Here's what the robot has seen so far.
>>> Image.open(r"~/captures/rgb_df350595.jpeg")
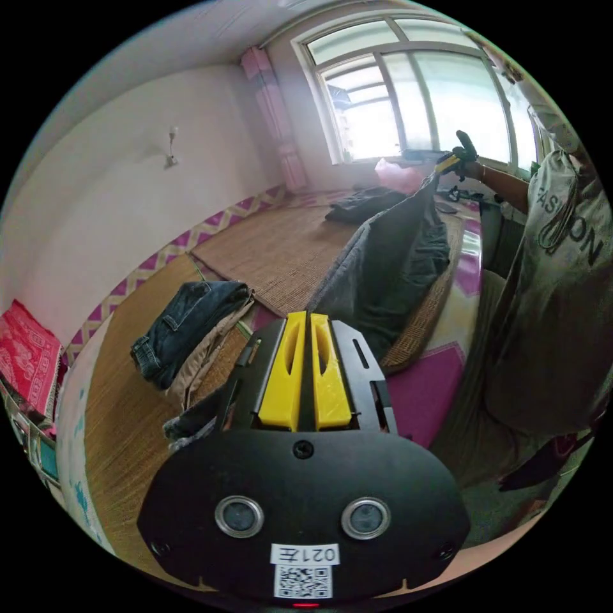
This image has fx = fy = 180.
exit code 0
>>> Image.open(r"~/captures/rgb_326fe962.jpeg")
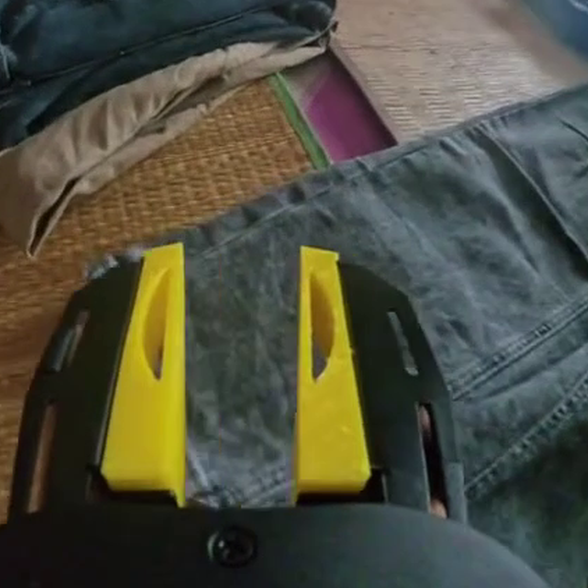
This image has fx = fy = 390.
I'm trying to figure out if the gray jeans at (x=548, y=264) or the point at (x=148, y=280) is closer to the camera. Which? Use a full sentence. Out of the gray jeans at (x=548, y=264) and the point at (x=148, y=280), closest to the camera is the point at (x=148, y=280).
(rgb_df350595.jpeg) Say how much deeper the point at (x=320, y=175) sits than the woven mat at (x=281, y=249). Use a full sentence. The point at (x=320, y=175) sits deeper in the scene than the woven mat at (x=281, y=249), by 0.913 m.
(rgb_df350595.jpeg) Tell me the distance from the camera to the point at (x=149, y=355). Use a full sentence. Looking through the camera, the point at (x=149, y=355) is about 0.369 m away.
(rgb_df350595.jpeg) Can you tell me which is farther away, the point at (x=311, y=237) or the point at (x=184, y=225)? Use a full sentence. Between the point at (x=311, y=237) and the point at (x=184, y=225), the object deeper in the scene is the point at (x=184, y=225).
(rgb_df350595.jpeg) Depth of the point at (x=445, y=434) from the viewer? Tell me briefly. The point at (x=445, y=434) is at a depth of 0.209 m.
